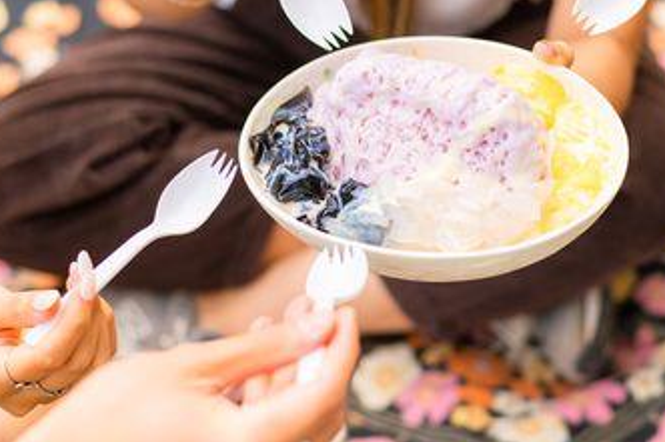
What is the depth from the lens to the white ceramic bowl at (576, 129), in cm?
84.6
